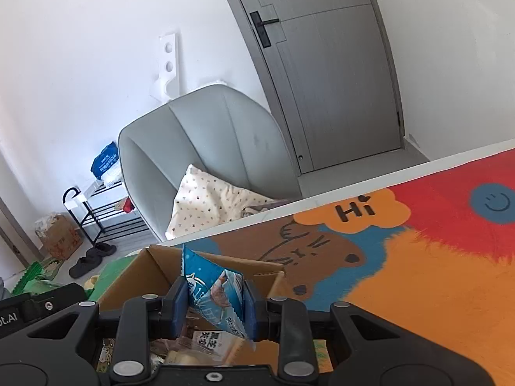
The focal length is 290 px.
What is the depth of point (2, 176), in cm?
206.7
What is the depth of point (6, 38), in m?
1.45
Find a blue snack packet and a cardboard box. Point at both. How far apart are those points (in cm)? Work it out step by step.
Blue snack packet: pixel (215, 287), depth: about 12.4 cm
Cardboard box: pixel (62, 238), depth: about 220.8 cm
Gap across the image: about 129.3 cm
Depth gap = 220.8 - 12.4 = 208.4 cm
Straight-line distance = sqrt(gap across the image^2 + depth gap^2) = sqrt(129.3^2 + 208.4^2) = 245.3 cm
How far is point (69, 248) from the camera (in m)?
2.25
